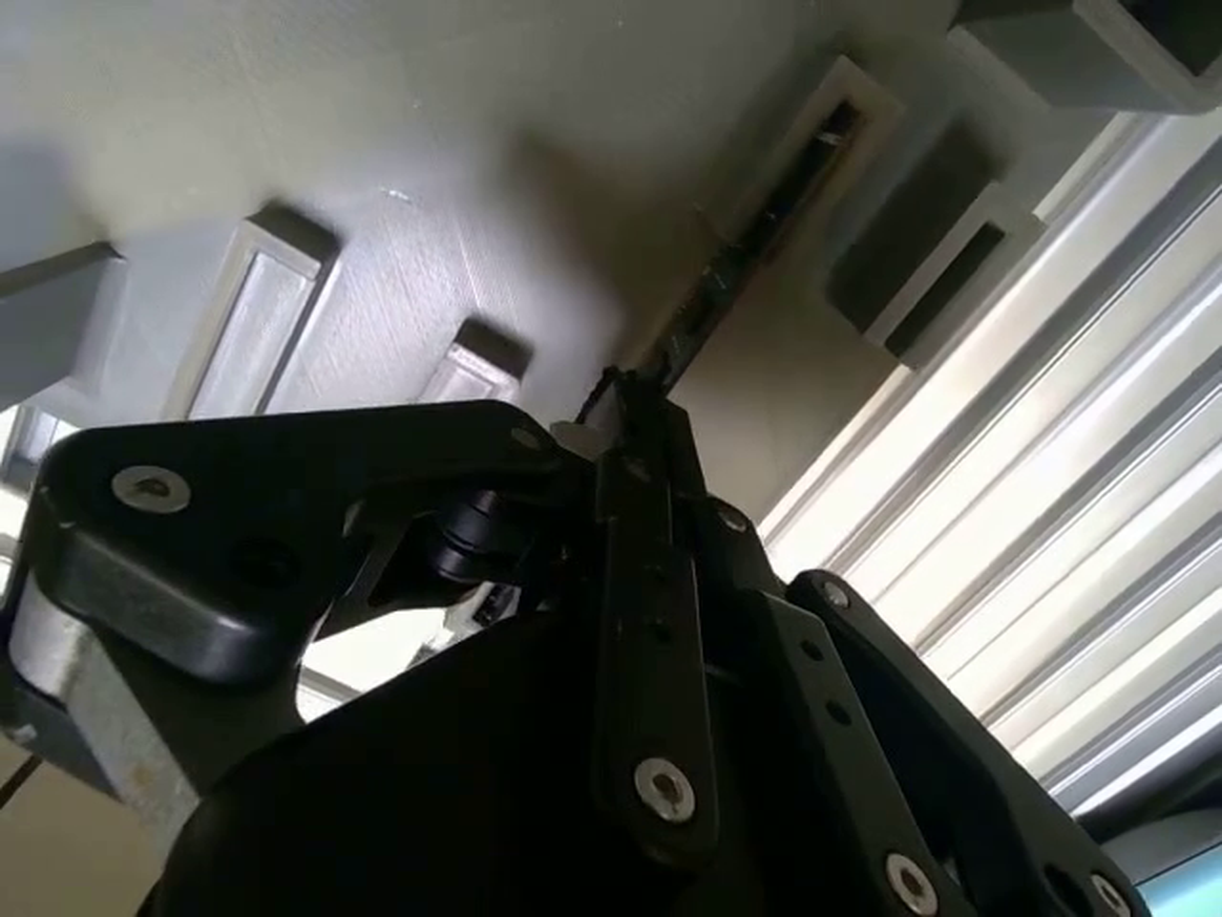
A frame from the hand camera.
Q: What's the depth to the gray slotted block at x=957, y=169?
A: 6.1 in
